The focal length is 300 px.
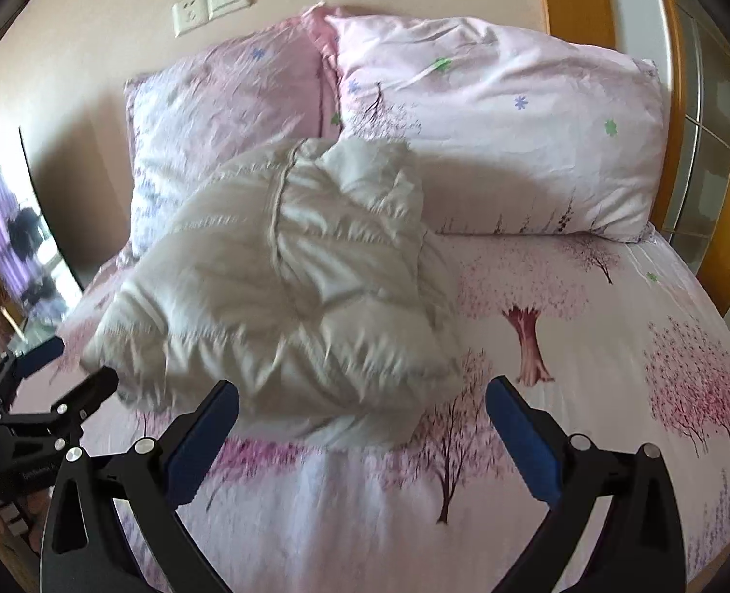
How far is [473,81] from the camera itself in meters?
0.287

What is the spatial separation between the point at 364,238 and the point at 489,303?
17.5 centimetres

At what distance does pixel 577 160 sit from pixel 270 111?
0.438 meters

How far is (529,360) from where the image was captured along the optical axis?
233mm

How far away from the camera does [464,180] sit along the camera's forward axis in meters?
0.346

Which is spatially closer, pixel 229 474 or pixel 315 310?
pixel 315 310

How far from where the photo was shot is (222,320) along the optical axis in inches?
5.50

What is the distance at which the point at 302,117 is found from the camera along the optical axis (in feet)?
1.274

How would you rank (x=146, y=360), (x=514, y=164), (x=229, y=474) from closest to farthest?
1. (x=146, y=360)
2. (x=229, y=474)
3. (x=514, y=164)

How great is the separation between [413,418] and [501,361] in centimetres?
10.4

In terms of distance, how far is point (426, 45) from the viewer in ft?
0.882

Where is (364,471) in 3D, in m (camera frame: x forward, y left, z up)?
(0.180, 0.000, -0.121)

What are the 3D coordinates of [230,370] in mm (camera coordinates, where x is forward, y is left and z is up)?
(135, 67, -37)

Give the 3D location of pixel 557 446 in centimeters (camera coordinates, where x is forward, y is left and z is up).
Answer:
(6.1, -5.2, -4.0)

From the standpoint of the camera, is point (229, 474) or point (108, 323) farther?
point (229, 474)

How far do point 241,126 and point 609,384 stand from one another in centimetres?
56.1

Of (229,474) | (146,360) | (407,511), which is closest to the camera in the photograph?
(146,360)

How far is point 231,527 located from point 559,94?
1.797ft

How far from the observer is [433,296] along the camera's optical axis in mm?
214

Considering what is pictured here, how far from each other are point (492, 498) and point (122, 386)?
0.251 m

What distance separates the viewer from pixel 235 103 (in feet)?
1.170

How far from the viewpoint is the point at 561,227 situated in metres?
0.356

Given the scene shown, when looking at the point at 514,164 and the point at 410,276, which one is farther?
the point at 514,164
